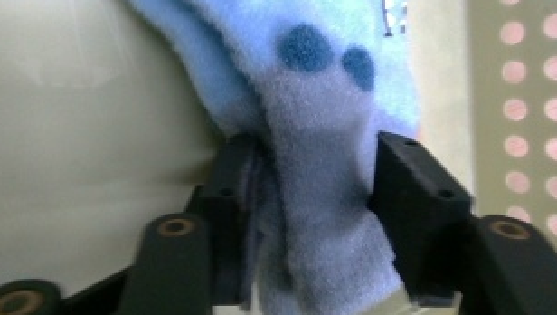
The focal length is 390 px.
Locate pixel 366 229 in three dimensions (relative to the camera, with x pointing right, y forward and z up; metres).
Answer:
(0.022, 0.097, -0.018)

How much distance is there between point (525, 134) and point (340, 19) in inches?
3.85

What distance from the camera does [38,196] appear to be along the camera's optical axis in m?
0.102

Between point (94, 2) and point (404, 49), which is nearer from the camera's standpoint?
point (94, 2)

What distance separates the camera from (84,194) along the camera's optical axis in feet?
0.352

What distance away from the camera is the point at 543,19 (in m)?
0.139

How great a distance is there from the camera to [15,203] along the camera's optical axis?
0.329 feet

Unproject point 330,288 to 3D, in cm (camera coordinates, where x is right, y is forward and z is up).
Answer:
(1.4, 10.6, -3.5)

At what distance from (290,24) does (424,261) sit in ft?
0.198

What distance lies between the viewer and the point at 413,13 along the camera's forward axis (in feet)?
0.502

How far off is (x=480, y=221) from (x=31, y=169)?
10.4 cm

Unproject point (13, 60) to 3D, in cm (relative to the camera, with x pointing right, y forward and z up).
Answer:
(-6.5, 9.5, 2.4)

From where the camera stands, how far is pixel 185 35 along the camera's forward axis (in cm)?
9.6

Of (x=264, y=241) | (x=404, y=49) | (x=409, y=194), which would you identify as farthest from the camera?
(x=404, y=49)

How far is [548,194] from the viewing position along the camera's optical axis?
0.151 meters

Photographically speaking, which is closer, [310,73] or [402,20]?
[310,73]

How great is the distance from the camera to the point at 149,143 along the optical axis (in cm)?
11.3

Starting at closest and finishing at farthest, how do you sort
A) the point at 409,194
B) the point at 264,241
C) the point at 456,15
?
the point at 409,194
the point at 264,241
the point at 456,15

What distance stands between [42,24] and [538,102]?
0.166m

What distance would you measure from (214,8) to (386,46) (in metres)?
0.058

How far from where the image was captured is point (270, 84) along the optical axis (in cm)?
9.3

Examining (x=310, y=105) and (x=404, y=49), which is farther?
(x=404, y=49)

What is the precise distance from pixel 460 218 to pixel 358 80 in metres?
0.045
